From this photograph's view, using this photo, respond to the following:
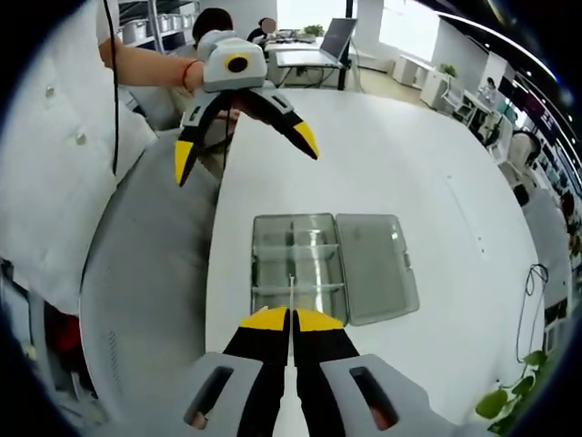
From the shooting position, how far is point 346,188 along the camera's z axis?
14.14 inches

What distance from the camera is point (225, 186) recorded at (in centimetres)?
35.8

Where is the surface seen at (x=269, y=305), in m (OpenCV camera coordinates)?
(-0.031, 0.116, 0.250)

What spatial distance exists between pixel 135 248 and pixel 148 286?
0.055m

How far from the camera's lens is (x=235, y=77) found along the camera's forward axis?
6.70 inches

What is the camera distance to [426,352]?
0.652 ft

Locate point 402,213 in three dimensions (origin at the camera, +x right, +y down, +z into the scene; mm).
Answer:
(216, -18, 332)

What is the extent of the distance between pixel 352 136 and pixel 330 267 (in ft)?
1.177

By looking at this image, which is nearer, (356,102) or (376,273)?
(376,273)

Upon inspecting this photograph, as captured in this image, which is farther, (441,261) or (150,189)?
(441,261)

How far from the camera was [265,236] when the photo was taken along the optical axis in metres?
0.304

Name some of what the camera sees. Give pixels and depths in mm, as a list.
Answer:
- box [296,264]: 281 mm

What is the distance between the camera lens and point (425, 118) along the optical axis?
1.901 feet

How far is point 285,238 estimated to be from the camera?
30.2 centimetres

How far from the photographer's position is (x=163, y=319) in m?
0.194

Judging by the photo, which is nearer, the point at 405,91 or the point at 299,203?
the point at 299,203

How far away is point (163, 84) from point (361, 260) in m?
0.431

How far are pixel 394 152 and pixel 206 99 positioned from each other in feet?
1.469
